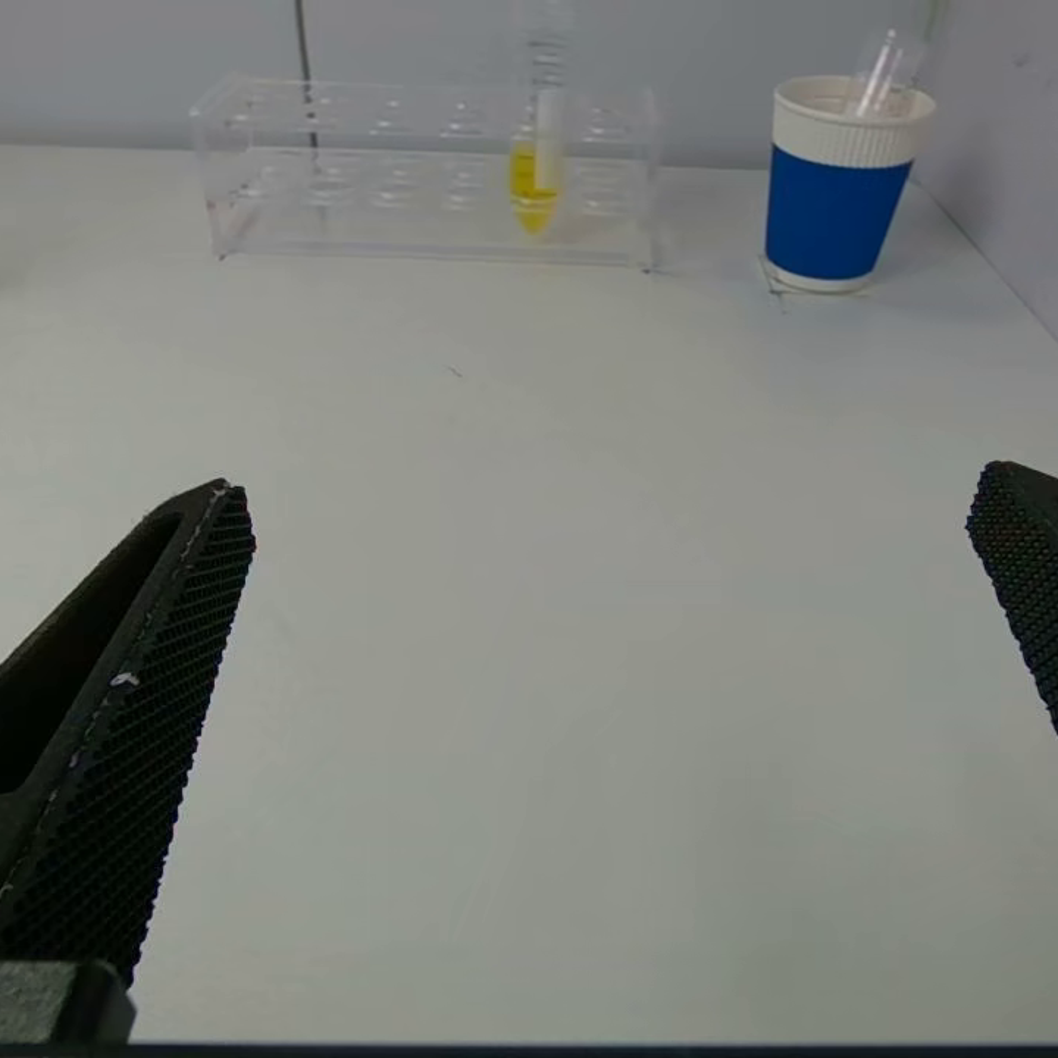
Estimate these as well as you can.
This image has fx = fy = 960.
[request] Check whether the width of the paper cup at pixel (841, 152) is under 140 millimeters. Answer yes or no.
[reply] yes
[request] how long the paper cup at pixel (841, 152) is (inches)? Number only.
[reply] 3.5
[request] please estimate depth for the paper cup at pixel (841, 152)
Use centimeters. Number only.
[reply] 44.9
